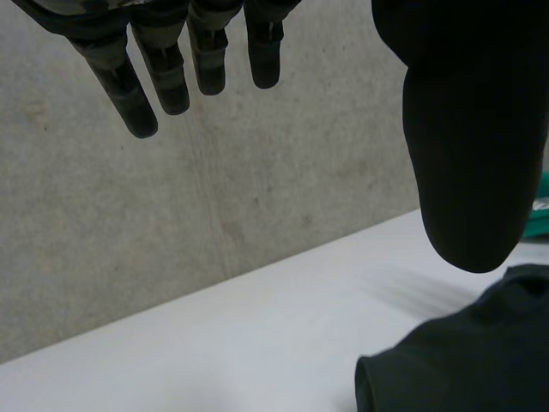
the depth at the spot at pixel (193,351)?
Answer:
about 511 mm
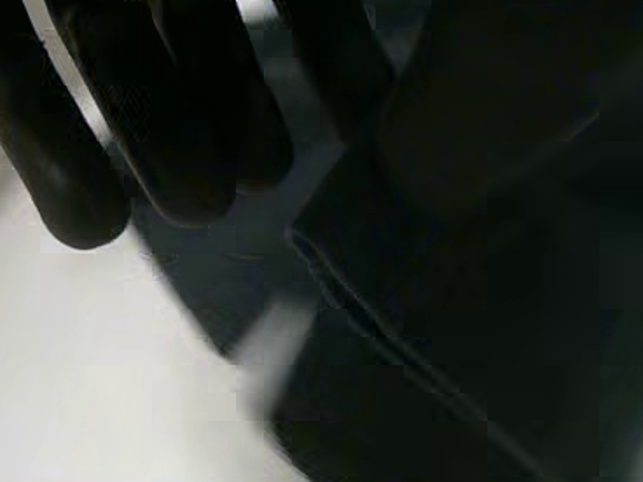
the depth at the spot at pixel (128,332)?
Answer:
about 467 mm
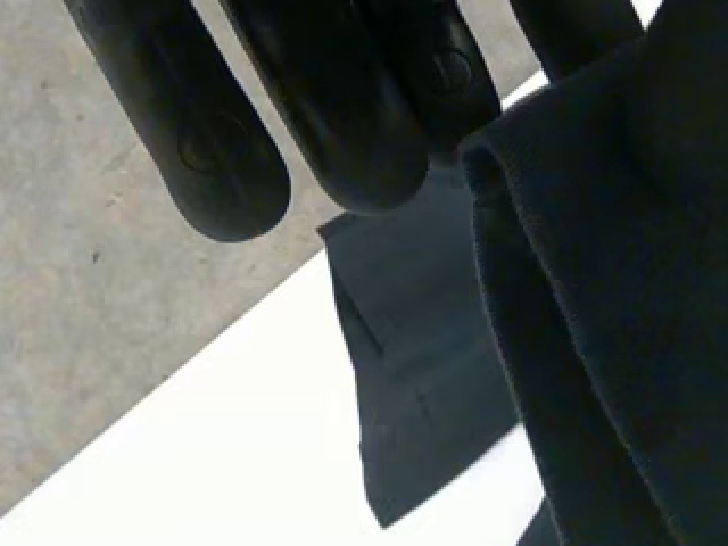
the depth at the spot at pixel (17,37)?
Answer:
about 613 mm
